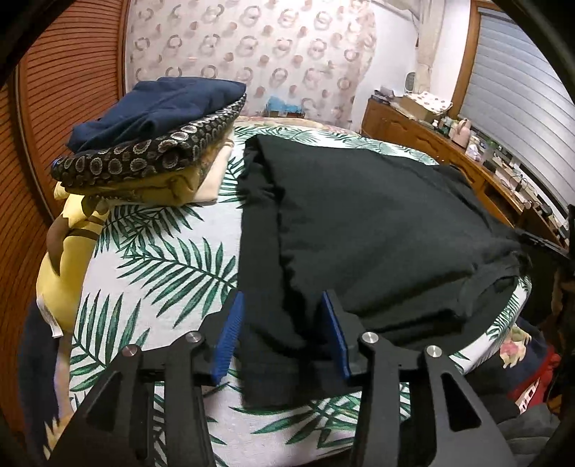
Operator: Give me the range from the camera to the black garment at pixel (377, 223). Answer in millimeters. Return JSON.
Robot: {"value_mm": 199}
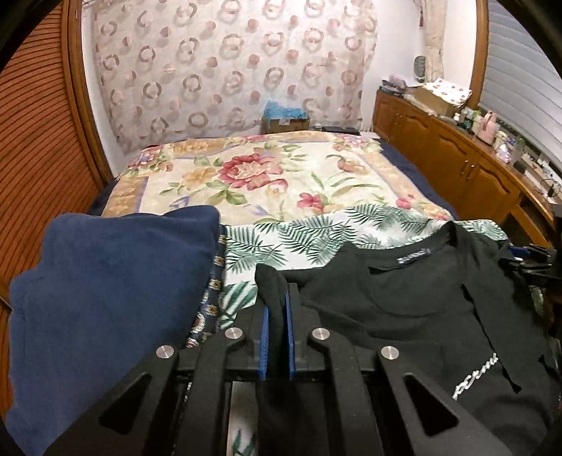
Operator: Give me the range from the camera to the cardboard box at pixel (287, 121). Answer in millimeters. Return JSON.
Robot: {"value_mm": 1527}
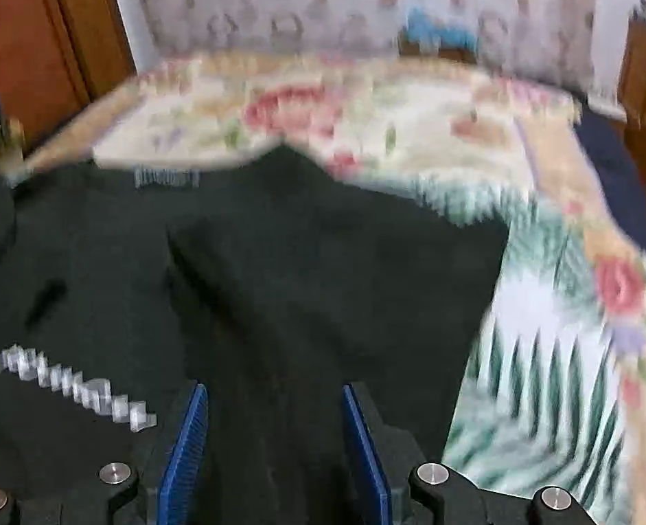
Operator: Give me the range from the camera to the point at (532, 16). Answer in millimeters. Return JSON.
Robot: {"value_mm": 1410}
